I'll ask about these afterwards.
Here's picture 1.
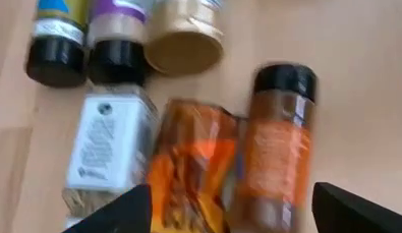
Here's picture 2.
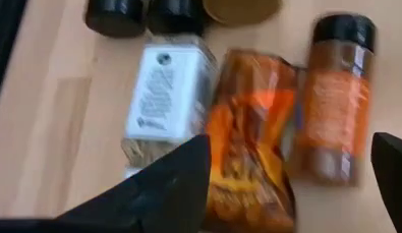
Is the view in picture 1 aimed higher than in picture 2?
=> yes
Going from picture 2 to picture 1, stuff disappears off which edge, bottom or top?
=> bottom
